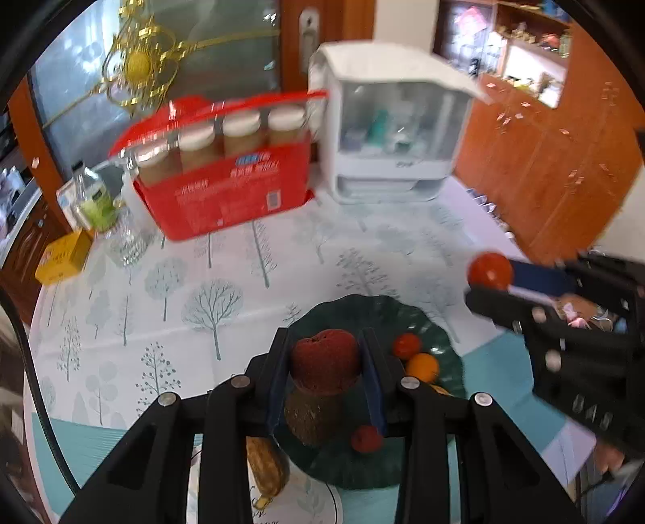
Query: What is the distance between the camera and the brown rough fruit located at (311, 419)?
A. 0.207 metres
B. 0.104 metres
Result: A
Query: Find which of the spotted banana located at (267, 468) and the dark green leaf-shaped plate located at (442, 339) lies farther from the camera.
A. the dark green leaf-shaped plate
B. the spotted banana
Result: A
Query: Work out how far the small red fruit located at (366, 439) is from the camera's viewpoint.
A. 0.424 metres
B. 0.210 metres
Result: B
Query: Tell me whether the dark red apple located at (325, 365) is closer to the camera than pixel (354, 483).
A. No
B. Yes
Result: B
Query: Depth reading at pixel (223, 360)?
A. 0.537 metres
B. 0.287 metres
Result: B
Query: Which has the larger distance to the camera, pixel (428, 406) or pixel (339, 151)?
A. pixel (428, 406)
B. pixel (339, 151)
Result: B
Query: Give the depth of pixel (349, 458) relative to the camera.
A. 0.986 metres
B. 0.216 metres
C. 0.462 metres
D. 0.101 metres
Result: B
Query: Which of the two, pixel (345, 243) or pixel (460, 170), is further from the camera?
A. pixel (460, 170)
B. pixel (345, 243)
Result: A
